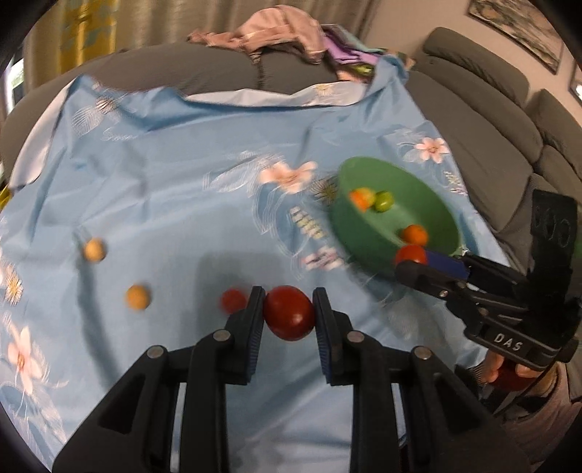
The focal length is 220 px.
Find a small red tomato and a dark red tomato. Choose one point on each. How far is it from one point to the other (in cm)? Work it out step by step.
Small red tomato: at (232, 299), depth ≈ 20.0 cm
Dark red tomato: at (288, 317), depth ≈ 10.0 cm
Offset across the image ≈ 5.8 cm
Depth offset = 20.0 - 10.0 = 10.0 cm
Straight-line distance = sqrt(offset across the image^2 + depth offset^2) = sqrt(5.8^2 + 10.0^2) = 11.6 cm
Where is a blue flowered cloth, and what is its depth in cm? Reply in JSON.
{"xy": [181, 203], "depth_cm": 26.4}
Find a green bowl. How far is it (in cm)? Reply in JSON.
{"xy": [367, 233], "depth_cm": 23.3}
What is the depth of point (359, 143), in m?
0.550
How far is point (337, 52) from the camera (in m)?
0.495
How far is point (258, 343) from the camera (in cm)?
8.8
